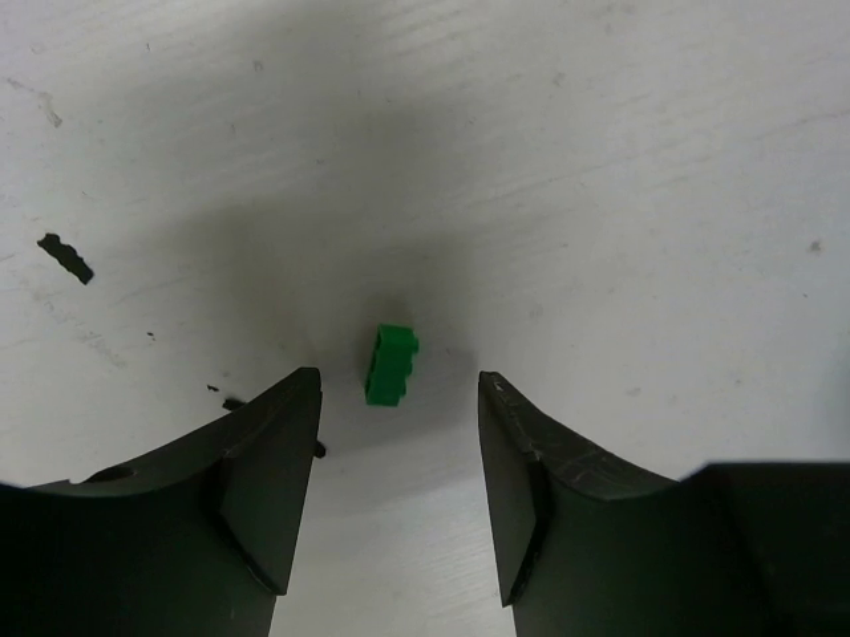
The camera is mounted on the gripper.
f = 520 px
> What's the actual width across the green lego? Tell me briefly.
roughly 1.1cm
